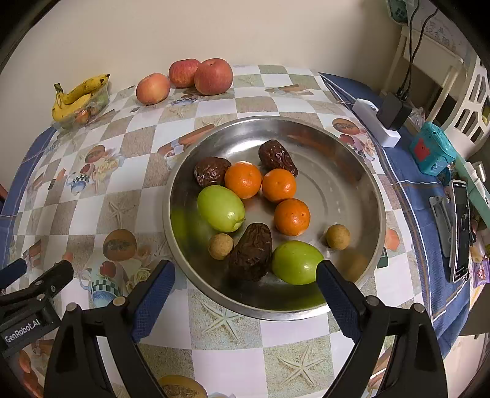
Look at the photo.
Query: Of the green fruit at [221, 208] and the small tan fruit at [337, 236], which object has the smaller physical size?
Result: the small tan fruit
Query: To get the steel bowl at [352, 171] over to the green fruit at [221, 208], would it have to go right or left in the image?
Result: left
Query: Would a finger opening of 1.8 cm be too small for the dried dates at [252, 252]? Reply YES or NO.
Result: YES
